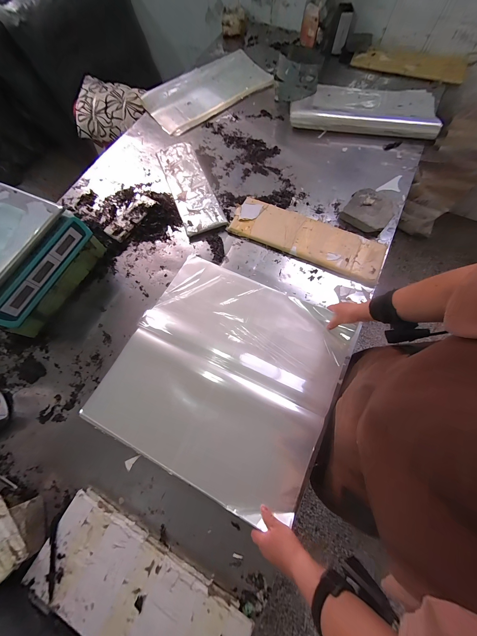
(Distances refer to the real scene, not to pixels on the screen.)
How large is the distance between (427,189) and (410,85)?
0.520 metres

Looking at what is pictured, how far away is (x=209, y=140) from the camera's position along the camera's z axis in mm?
946

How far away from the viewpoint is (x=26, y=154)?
1766 millimetres

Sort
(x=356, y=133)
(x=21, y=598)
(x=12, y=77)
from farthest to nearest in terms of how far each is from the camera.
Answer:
(x=12, y=77) → (x=356, y=133) → (x=21, y=598)

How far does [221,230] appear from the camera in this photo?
2.529ft

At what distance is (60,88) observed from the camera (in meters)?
1.348

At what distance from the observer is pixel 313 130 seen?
0.916 m

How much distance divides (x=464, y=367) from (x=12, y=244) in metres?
0.855

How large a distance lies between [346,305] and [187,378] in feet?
1.534

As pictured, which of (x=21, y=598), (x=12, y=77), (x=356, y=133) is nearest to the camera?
(x=21, y=598)

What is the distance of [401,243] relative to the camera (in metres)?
1.478

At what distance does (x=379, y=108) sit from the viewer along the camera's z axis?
92.4 cm

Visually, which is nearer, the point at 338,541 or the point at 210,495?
the point at 210,495

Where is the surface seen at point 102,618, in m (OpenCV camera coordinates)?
(-0.265, 0.583, 0.423)

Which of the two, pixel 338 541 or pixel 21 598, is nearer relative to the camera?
pixel 21 598

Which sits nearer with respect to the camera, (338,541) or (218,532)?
(218,532)

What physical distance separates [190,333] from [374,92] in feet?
4.193

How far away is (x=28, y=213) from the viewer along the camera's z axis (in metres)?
0.559

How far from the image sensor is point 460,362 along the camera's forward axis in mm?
199

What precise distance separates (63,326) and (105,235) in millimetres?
339

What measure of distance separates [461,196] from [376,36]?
0.949 m

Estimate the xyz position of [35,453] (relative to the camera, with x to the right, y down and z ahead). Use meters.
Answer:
(-0.508, 0.338, 0.544)

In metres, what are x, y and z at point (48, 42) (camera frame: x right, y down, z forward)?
(-1.073, -1.555, 1.230)
